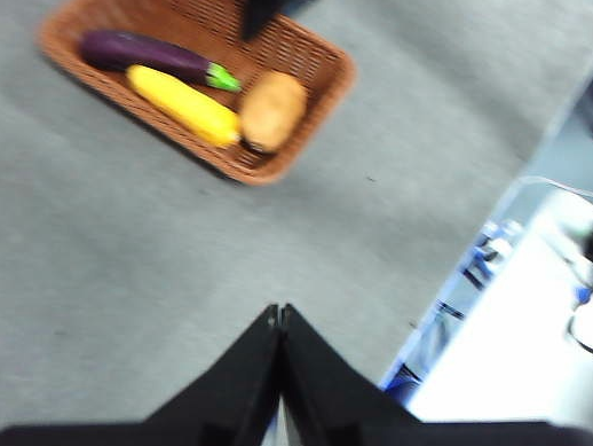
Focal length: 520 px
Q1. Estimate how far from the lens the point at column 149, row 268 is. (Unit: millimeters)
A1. Close to 502 millimeters.

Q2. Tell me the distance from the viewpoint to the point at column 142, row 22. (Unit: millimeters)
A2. Maybe 624 millimeters.

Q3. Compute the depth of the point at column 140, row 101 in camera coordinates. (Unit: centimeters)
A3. The camera is 51.6 centimeters from the point at column 140, row 101.

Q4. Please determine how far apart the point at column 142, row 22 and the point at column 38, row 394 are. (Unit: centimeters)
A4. roughly 43.1 centimeters

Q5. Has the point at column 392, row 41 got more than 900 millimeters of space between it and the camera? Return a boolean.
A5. false

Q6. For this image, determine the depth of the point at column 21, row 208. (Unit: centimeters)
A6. Looks like 51.5 centimeters.

